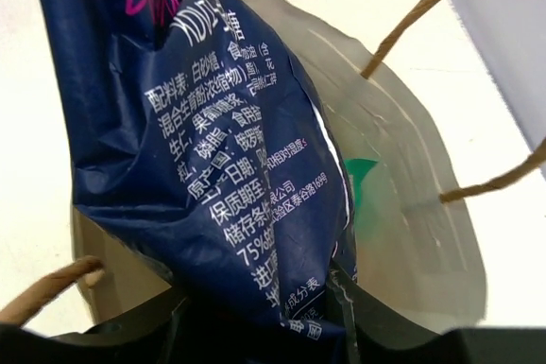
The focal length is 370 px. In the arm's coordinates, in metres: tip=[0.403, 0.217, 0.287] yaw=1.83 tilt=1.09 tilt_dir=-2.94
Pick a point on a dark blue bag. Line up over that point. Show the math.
Dark blue bag: pixel (206, 158)
Going straight down, the gripper lands at: (273, 261)
Error right in the picture ≈ -0.020 m
Error up in the picture ≈ 0.015 m
Picture right, in the arm's axes = (cos(yaw), sin(yaw)) = (cos(1.83), sin(1.83)) = (-0.256, 0.967)
Picture up, in the arm's axes = (-sin(yaw), cos(yaw)) = (-0.967, -0.256)
Move = error right * picture right + error up * picture up = -0.020 * (-0.256, 0.967) + 0.015 * (-0.967, -0.256) = (-0.009, -0.023) m
New position = tip + move = (0.403, 0.217) + (-0.009, -0.023) = (0.394, 0.194) m
Distance to move = sqrt((-0.009)^2 + (-0.023)^2) = 0.025 m
Lined up to begin with (within 0.02 m)? 0.025 >= 0.02, so no
